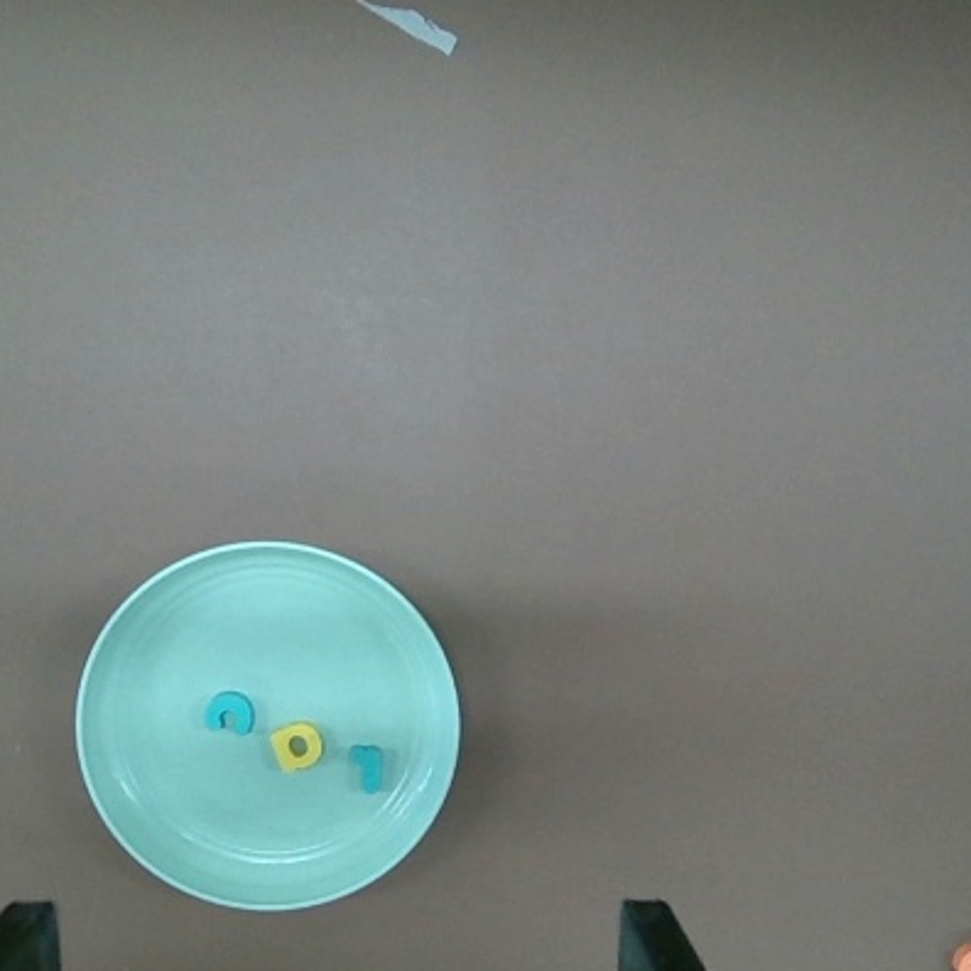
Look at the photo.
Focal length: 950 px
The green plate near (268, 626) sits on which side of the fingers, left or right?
left
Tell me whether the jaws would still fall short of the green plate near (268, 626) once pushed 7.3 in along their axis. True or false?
true
